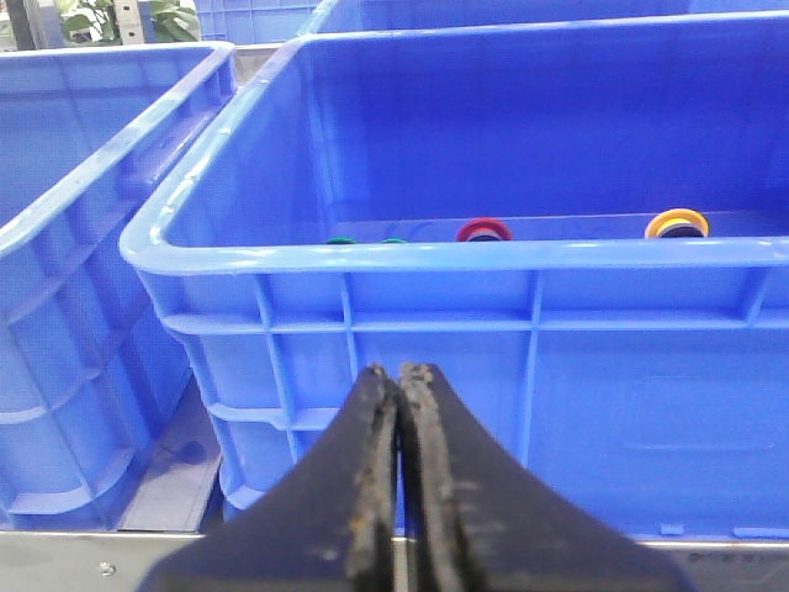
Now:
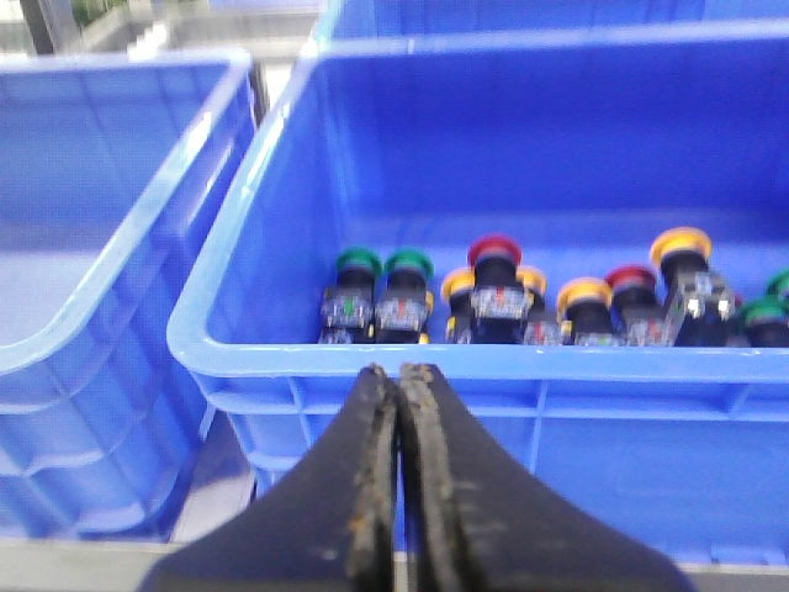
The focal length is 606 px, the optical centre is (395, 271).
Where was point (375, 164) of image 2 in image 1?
[361, 160]
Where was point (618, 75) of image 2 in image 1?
[605, 63]
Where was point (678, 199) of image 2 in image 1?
[672, 194]
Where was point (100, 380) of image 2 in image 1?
[46, 317]
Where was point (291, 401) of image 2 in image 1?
[258, 320]
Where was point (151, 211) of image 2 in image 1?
[117, 150]
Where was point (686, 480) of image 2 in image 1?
[702, 423]
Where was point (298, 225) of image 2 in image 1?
[278, 197]
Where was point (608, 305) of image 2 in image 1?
hidden
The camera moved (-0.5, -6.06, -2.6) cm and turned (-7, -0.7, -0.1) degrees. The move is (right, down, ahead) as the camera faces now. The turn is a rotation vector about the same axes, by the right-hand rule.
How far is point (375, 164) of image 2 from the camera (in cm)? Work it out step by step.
In image 1: (361, 160)
Lens distortion: small
Corrected for the turn = (361, 160) rotated by (7, 0.7, 0.1) degrees = (368, 81)
Disparity in y = 81 − 164 = -83 px
Pixels from centre = 81 − 271 = -190 px
Depth = (focal length × move down − pixels from centre × move ahead) / disparity = (606 × (-6.06) − (-190) × (-2.6)) / (-83) = (-3672.36 − 494) / (-83) = -4166.36 / (-83) = 50.2 cm
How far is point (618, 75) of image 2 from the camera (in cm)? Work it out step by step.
In image 1: (605, 63)
Lens distortion: small
Corrected for the turn = (605, 63) rotated by (7, 0.7, 0.1) degrees = (625, -25)
Disparity in y = -25 − 75 = -100 px
Pixels from centre = -25 − 271 = -296 px
Depth = (focal length × move down − pixels from centre × move ahead) / disparity = (606 × (-6.06) − (-296) × (-2.6)) / (-100) = (-3672.36 − 769.6) / (-100) = -4441.96 / (-100) = 44.4 cm
